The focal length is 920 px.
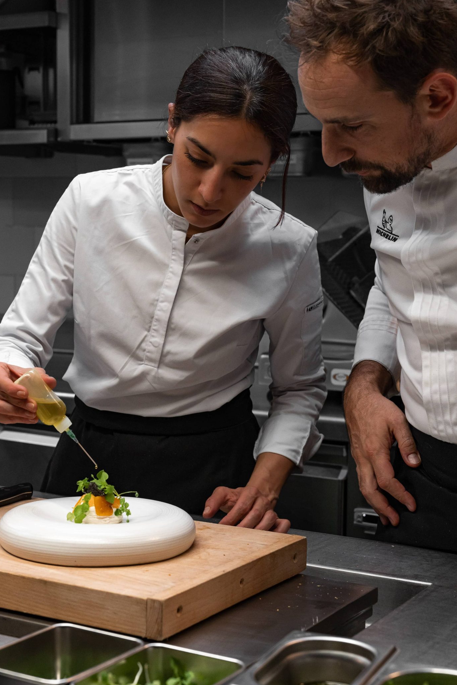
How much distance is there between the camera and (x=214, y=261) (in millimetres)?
1783

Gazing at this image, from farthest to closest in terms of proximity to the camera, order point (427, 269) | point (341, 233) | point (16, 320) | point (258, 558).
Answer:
point (341, 233) → point (16, 320) → point (427, 269) → point (258, 558)

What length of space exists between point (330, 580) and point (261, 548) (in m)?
0.11

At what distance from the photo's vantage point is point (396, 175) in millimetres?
1378

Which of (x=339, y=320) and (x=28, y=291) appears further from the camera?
(x=339, y=320)

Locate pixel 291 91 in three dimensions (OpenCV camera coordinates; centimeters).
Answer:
(11, -44, 161)

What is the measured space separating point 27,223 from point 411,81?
8.86 ft

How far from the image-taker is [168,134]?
5.57 ft

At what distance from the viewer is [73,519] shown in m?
1.27

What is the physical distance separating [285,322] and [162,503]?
554mm

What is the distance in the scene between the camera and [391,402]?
1601mm

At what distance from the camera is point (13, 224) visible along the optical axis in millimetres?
3804

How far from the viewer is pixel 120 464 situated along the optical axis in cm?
178

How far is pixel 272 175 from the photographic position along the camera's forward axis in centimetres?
327

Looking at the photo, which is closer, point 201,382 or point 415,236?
point 415,236

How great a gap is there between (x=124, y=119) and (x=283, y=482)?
1878 millimetres

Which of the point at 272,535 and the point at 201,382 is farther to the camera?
the point at 201,382

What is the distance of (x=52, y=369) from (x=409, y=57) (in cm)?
221

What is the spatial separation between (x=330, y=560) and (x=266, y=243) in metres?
0.69

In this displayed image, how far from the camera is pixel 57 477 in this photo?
73.6 inches

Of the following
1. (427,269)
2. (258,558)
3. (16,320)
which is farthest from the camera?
(16,320)

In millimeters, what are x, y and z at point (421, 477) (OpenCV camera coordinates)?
(317, 221, 1512)

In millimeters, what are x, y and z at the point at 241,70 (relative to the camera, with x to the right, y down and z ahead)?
(21, -460, 1552)
